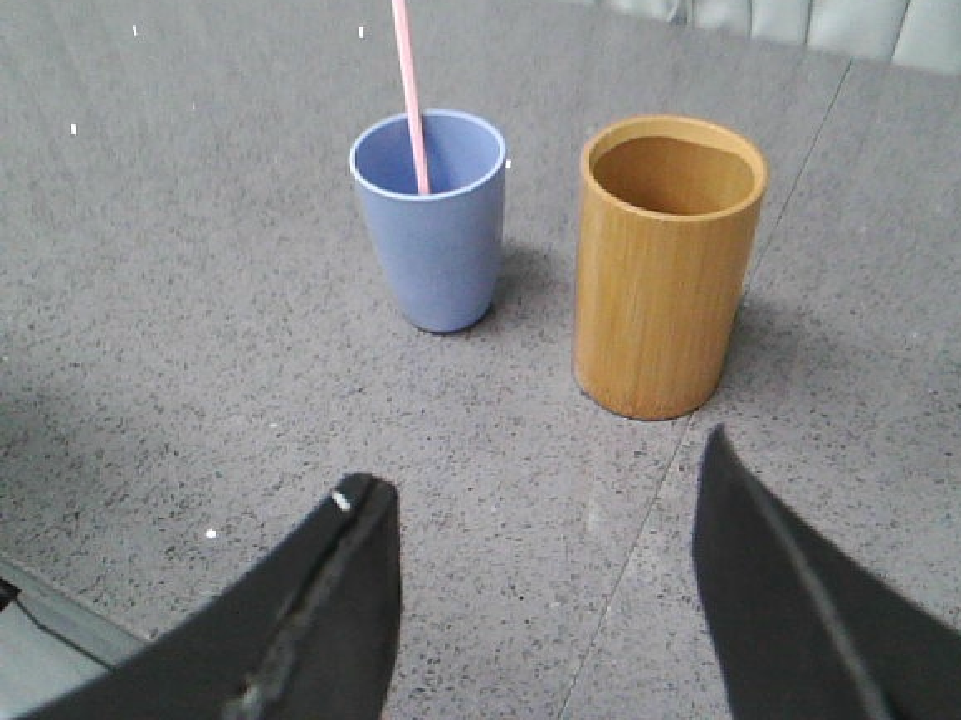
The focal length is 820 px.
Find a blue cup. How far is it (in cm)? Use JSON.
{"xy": [437, 243], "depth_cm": 40.3}
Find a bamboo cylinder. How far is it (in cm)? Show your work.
Location: (673, 184)
Edge pixels: (663, 418), (676, 116)
Size in pixels = sqrt((676 - 663)^2 + (418 - 116)^2) = 302 px
Actual size: about 14.9 cm
Depth = focal length * actual size / size in pixels = 820 * 14.9 / 302 = 40.5 cm
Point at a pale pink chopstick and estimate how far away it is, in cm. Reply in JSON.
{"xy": [404, 19], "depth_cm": 40.6}
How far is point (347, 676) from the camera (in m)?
0.092
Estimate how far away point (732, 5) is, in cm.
71.7
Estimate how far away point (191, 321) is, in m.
0.479
